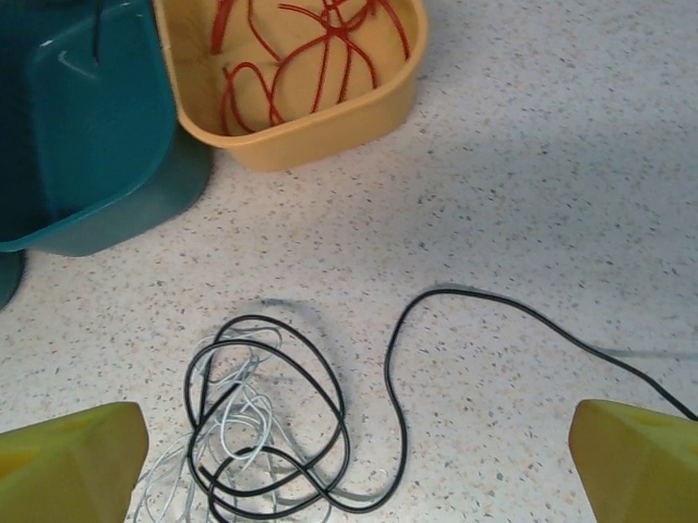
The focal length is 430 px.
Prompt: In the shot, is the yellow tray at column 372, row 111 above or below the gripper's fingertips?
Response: In the shot, the yellow tray at column 372, row 111 is above the gripper's fingertips.

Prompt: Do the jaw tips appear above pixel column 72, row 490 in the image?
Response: Yes.

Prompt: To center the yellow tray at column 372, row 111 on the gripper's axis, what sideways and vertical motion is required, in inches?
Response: Shift 0.4 inches right and 1.7 inches up.

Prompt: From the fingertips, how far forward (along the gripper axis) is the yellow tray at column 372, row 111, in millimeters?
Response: I'd say 202 millimeters.

